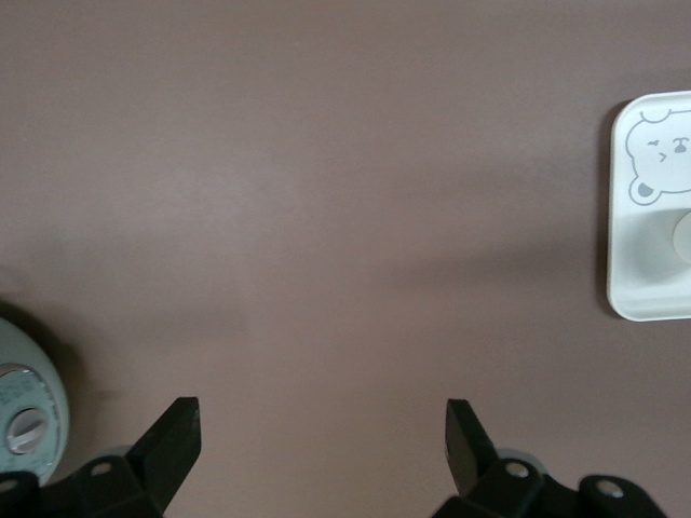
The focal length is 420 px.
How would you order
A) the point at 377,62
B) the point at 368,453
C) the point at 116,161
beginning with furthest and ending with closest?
the point at 368,453 > the point at 116,161 > the point at 377,62

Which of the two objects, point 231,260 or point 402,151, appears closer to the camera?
point 402,151

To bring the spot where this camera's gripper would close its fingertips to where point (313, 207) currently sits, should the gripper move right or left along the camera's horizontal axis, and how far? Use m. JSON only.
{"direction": "left", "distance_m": 0.026}

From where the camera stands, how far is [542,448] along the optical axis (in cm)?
46.6

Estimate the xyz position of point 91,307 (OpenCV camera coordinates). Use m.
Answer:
(-0.286, 0.048, 0.462)

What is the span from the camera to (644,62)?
1.294 feet

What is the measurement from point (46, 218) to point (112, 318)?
0.419 feet

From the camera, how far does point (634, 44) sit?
15.45 inches

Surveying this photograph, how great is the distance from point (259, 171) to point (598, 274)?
36.6 centimetres

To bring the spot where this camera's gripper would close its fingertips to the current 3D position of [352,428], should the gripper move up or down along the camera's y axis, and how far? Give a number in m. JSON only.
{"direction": "down", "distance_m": 0.125}

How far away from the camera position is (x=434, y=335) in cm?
44.9

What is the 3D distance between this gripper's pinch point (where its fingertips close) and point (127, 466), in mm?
74

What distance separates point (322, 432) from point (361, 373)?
0.276ft

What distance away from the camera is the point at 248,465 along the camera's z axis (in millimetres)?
487

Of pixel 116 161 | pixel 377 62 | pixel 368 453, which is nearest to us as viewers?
pixel 377 62

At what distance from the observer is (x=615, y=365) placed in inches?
17.57

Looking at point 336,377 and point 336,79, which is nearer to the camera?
point 336,79

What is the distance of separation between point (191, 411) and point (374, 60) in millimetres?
370

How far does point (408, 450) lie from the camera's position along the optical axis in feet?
1.55

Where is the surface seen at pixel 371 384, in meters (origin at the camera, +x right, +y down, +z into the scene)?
(0.025, 0.134, 0.462)

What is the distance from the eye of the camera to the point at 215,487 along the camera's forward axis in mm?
494

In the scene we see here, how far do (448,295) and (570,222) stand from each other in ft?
0.47

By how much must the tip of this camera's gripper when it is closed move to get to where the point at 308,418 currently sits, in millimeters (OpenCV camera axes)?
(-36, 113, 308)

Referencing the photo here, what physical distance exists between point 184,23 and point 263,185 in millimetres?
174

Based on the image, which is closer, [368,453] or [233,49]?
[233,49]

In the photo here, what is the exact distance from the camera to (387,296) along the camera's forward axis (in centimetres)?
44.4

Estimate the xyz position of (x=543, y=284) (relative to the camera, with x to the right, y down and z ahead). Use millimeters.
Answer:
(203, 22, 435)
